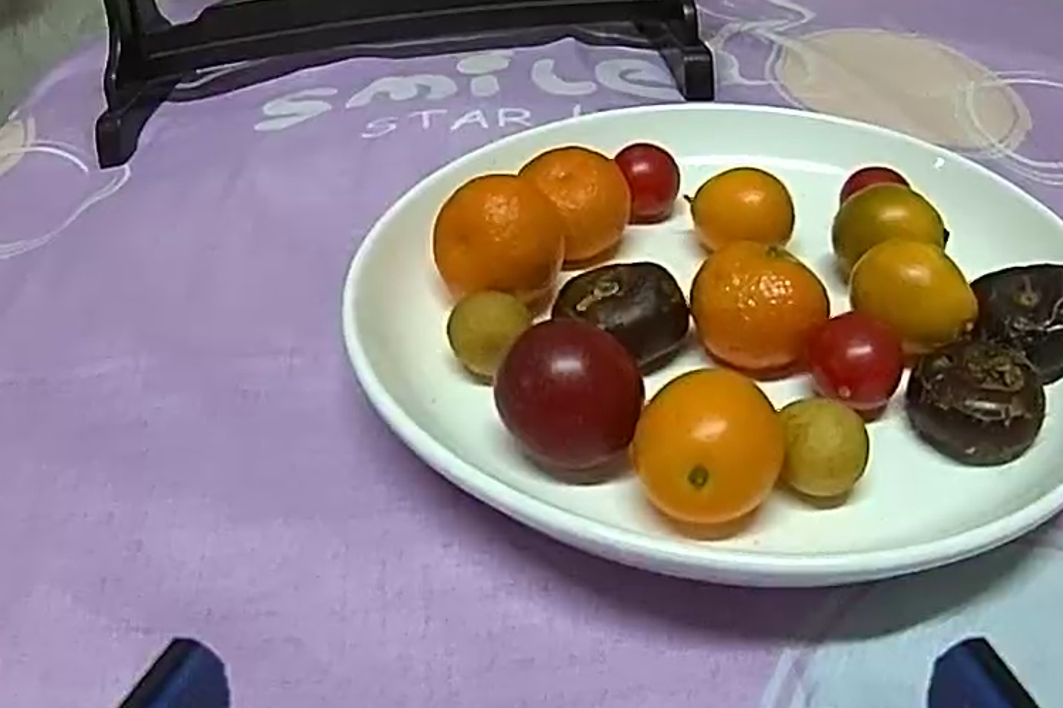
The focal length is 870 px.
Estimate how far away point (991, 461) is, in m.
0.23
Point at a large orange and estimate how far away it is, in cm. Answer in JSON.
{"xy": [500, 234], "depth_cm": 27.4}
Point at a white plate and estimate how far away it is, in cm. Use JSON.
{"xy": [917, 510], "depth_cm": 22.1}
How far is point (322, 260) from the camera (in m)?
0.33
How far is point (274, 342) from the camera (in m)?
0.29
